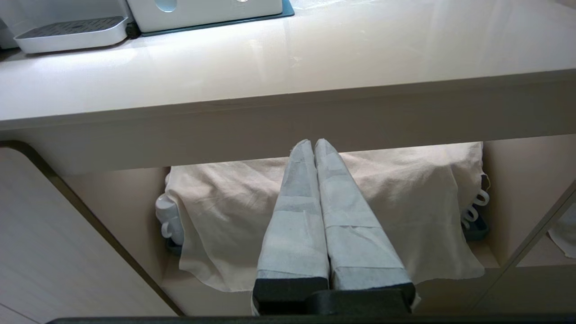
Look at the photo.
Straight-line distance, the surface at (430, 33) to the surface at (257, 98): 28.8 centimetres.
Straight-line distance, the surface at (242, 127) to the surface at (314, 41): 19.1 centimetres.
Straight-line distance, the surface at (546, 84) to the surface at (483, 168): 39.5 centimetres.
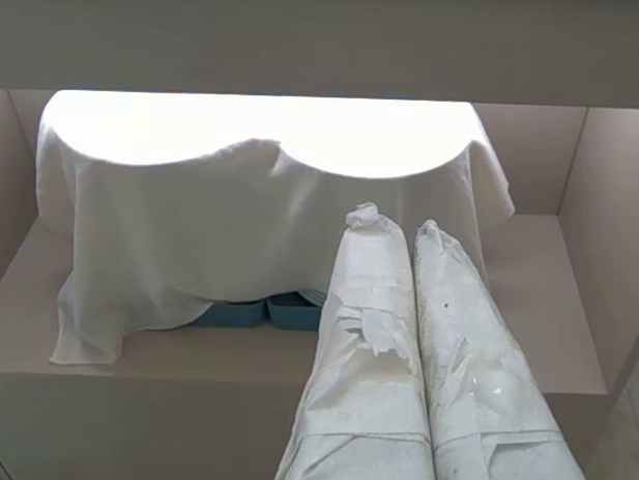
Straight-line distance, the surface at (634, 397) to the surface at (235, 325): 83.1 centimetres.
Straight-line distance, the surface at (270, 180) to the surface at (21, 344): 40.2 centimetres.
Straight-line distance, the surface at (424, 11) to the surface at (250, 173): 31.2 centimetres.
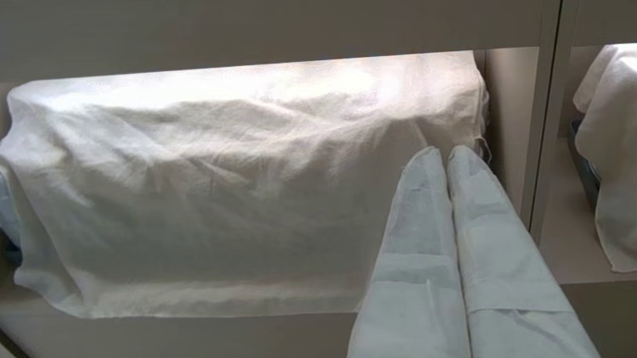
Straight-line distance, the surface at (225, 301) to the surface at (348, 0): 51.2 centimetres.
Straight-line distance, the surface at (33, 250) to the surface at (244, 316): 34.3 centimetres.
Straight-line distance, the surface at (336, 303) to the surface at (222, 39): 43.3 centimetres.
